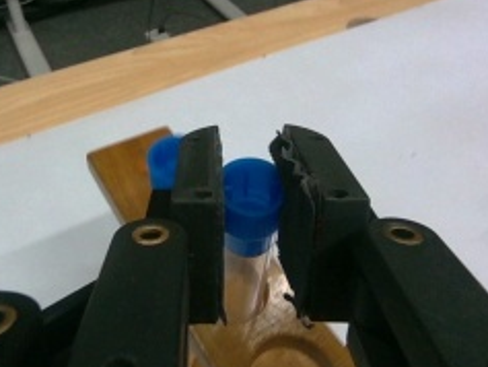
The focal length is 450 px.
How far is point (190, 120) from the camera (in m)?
0.321
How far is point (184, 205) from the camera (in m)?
0.075
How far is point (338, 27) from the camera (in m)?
0.463
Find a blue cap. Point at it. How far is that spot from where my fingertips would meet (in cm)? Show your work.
Where the fingertips would meet: at (245, 180), depth ≈ 11.4 cm
Blue cap: at (252, 180), depth ≈ 9.0 cm
Forward = object depth − fingertip depth = 9.0 − 11.4 = -2.4 cm
Right of the fingertips ≈ -0.1 cm
Down from the fingertips ≈ -0.2 cm
Total distance = √(forward² + right² + down²) = √((-2.4)² + (-0.1)² + (-0.2)²) = 2.4 cm
